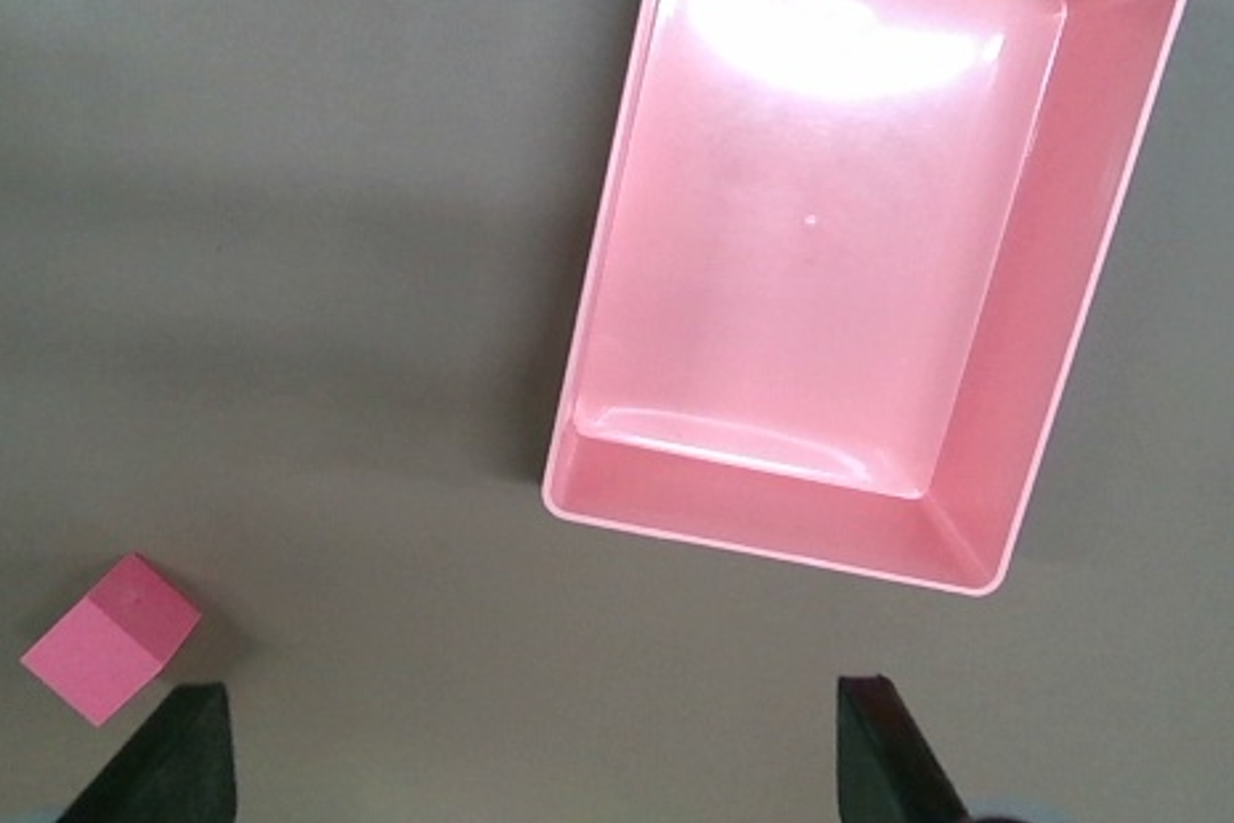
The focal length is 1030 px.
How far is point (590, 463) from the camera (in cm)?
58.1
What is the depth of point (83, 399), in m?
0.61
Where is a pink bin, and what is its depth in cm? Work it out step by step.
Pixel: (890, 102)
Edge pixels: (609, 179), (1091, 286)
Apparent span = √((1091 − 609)² + (286 − 179)²) = 494 px
Actual span ≈ 25.3 cm
Distance = focal length × actual span / apparent span = 1030 × 25.3 / 494 = 52.8 cm
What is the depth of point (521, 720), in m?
0.66
